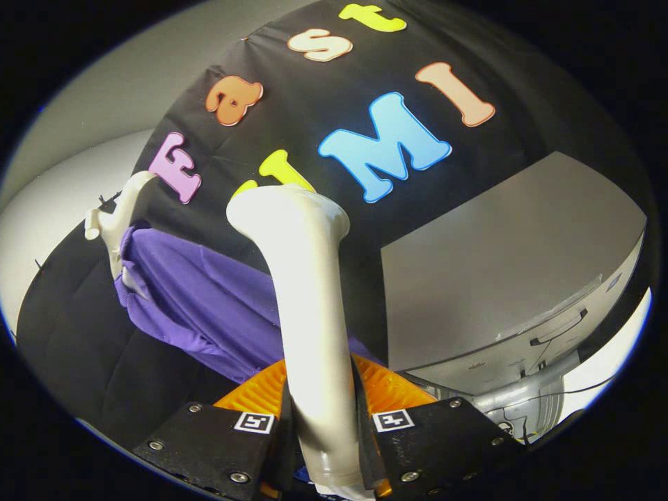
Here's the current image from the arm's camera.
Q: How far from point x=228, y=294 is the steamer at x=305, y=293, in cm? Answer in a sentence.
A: It comes to 23.1 centimeters.
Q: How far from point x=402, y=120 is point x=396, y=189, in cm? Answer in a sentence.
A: It comes to 27.5 centimeters.
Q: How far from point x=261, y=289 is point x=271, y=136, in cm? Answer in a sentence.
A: It comes to 64.8 centimeters.
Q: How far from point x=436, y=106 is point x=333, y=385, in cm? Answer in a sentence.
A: It comes to 81.5 centimeters.
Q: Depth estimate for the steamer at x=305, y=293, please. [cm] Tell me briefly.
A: Roughly 11.0 centimeters.
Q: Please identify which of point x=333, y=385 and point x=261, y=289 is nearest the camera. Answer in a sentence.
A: Point x=333, y=385 is the nearer one.
